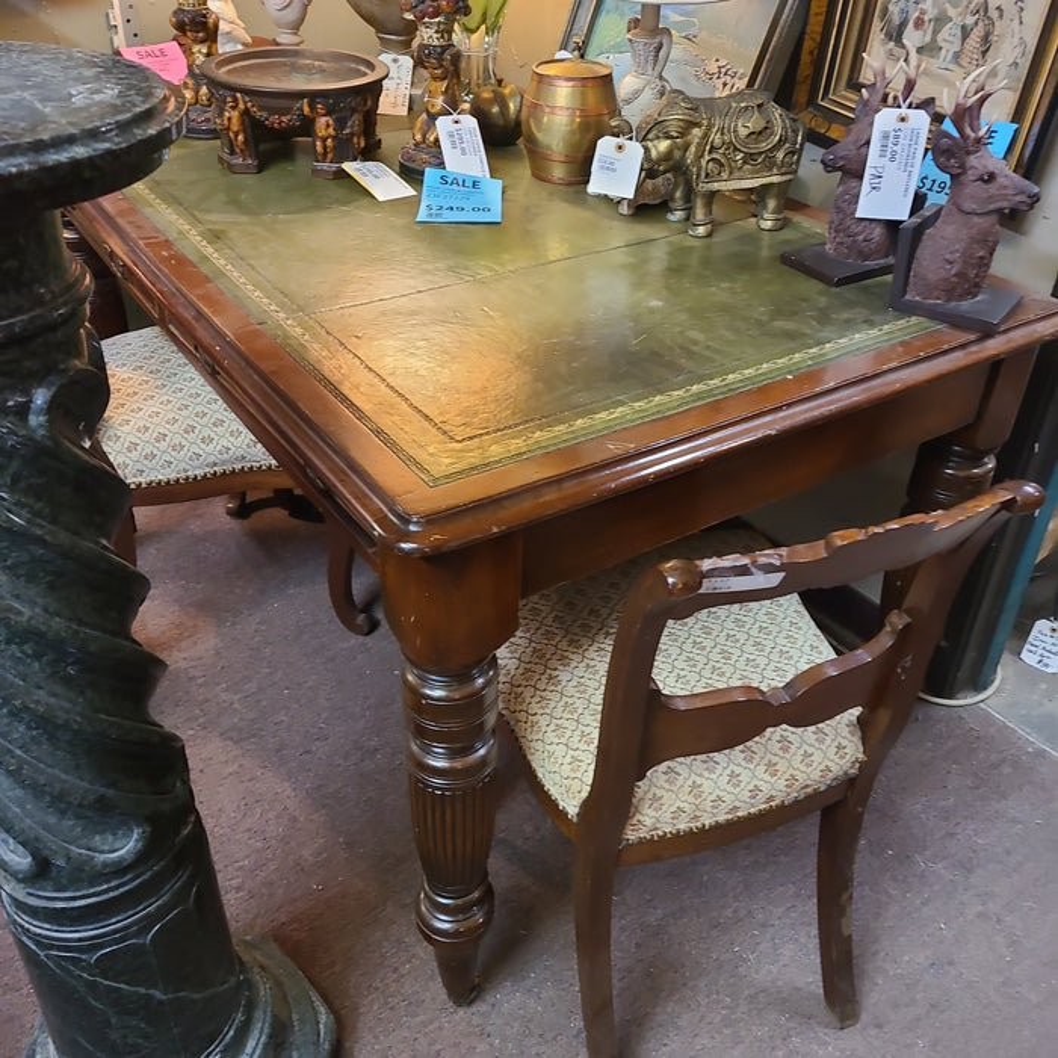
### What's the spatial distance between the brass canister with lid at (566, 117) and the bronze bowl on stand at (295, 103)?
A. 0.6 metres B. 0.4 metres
B

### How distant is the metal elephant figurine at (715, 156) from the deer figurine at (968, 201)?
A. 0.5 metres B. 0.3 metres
B

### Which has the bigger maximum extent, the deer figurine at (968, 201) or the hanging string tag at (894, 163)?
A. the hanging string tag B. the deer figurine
B

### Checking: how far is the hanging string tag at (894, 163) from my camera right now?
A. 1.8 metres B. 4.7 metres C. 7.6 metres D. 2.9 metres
A

